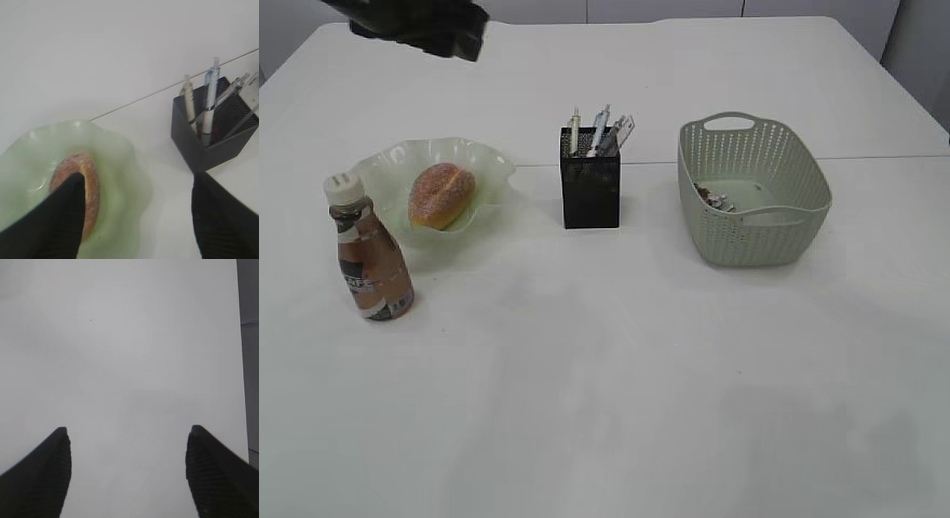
**Using depth, how far is the surface at [241, 112] from the surface at [251, 148]?
(A) 4.1 inches (B) 8.2 inches**
A

**Using depth, how far is the surface at [253, 44] from the surface at [1, 132]?
(A) 17.9 inches (B) 9.1 inches (C) 35.4 inches**
A

**Using depth, how far is the surface at [29, 247] from the surface at [231, 244]?
(A) 2.1 inches (B) 3.6 inches**
A

**Tell me which of the surface at [251, 148] and the surface at [253, 44] sits nearer to the lens.
(A) the surface at [251, 148] (B) the surface at [253, 44]**
A

**Which sits further from the lens, the surface at [241, 112] or the surface at [231, 244]?
(A) the surface at [241, 112] (B) the surface at [231, 244]**
A

**Going by depth from the camera, is the surface at [29, 247] the nearer one relative to the surface at [1, 132]?
(A) No (B) Yes**
B

**The surface at [159, 79] is how far from the camera?
(A) 39.0 inches (B) 18.3 inches**
B

